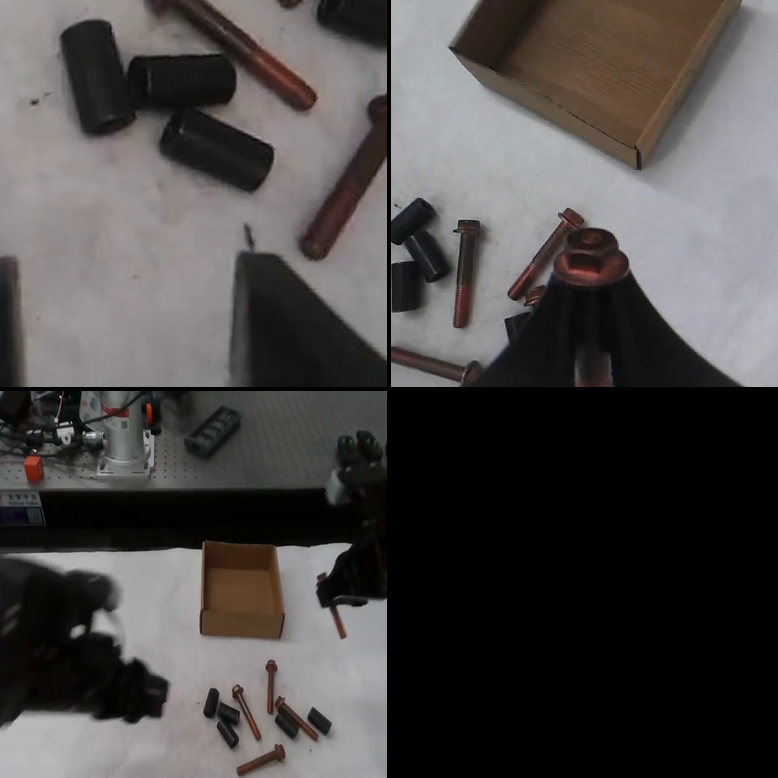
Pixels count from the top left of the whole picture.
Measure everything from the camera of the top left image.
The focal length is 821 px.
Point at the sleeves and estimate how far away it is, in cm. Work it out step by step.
Location: (182, 77)
Endpoints: (129, 83), (236, 80)
Size in the image = √((236 - 129)² + (83 - 80)²) = 107 px
Actual size ≈ 3.2 cm
Distance = focal length × actual size / size in the image = 821 × 3.2 / 107 = 24.6 cm
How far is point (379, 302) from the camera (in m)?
0.249
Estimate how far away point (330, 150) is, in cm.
26.1
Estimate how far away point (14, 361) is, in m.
0.114
